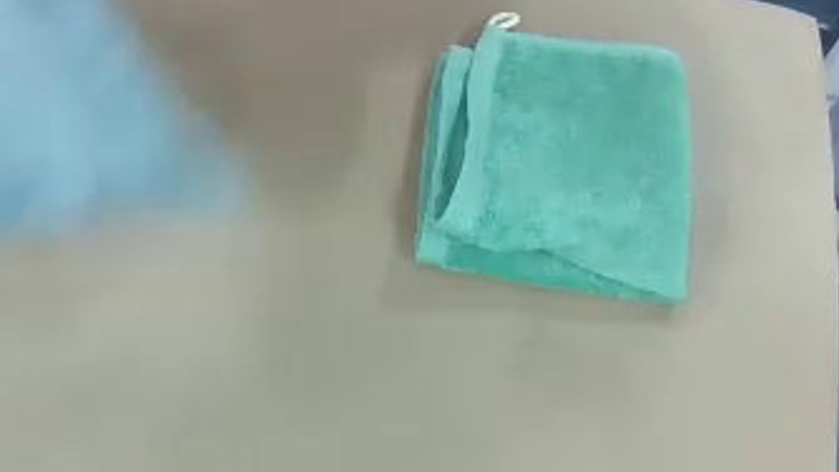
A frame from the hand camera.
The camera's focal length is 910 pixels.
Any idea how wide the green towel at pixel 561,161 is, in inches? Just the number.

7.0

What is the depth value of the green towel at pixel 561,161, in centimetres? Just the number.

56.7

